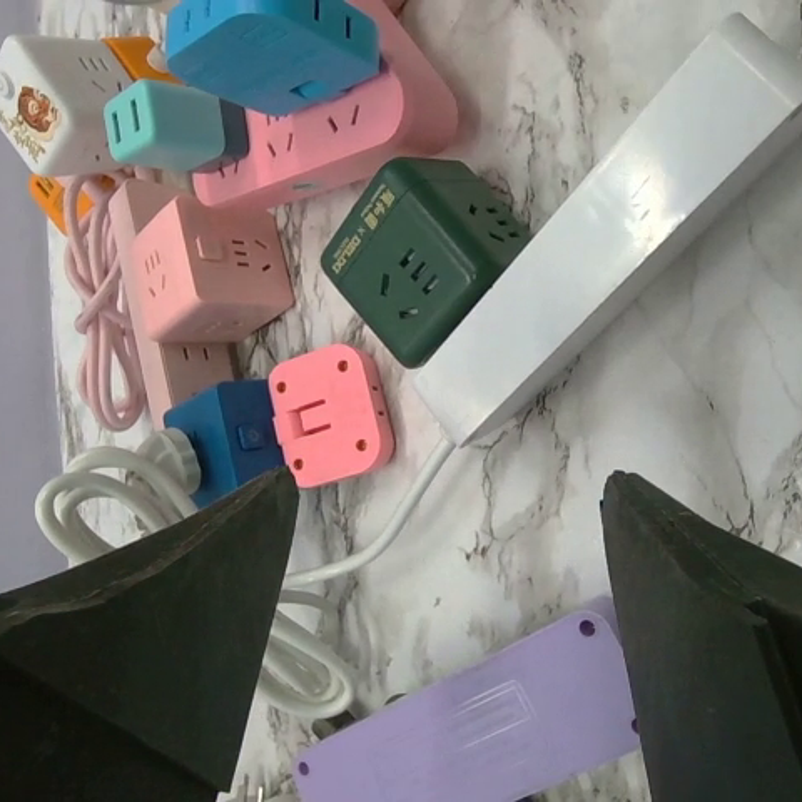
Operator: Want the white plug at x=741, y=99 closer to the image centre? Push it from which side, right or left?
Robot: right
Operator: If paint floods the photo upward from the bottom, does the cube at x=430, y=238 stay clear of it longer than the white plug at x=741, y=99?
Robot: no
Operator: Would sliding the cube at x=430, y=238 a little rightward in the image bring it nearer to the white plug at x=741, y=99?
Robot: yes
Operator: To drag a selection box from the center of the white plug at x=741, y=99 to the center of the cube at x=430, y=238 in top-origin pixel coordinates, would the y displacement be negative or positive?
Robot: positive
